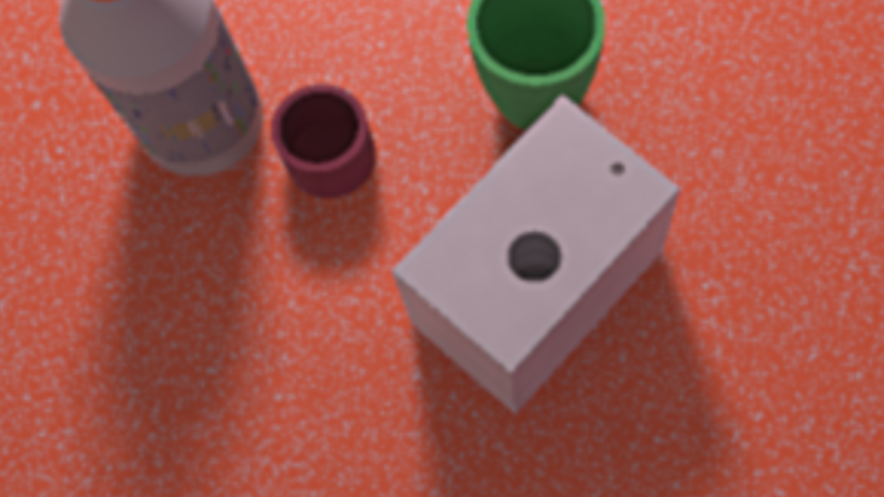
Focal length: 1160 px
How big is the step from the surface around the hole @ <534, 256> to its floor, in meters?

0.043 meters

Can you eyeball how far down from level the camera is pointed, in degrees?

69 deg

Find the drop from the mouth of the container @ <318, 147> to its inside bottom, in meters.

0.029 meters

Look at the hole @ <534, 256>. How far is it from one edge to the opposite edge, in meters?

0.023 meters

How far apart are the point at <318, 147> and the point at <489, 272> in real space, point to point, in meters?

0.146 meters

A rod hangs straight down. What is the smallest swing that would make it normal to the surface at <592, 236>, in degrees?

0 deg

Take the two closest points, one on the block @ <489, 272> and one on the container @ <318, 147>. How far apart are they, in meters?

0.067 meters

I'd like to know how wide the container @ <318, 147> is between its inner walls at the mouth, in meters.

0.038 meters

